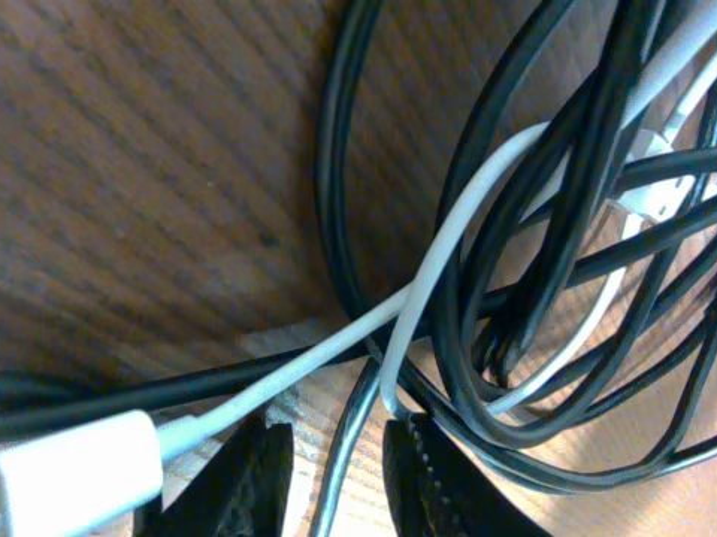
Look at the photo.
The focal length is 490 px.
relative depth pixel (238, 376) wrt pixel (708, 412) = -7.8 inches
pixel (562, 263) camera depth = 3.1 inches
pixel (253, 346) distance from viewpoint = 3.3 inches
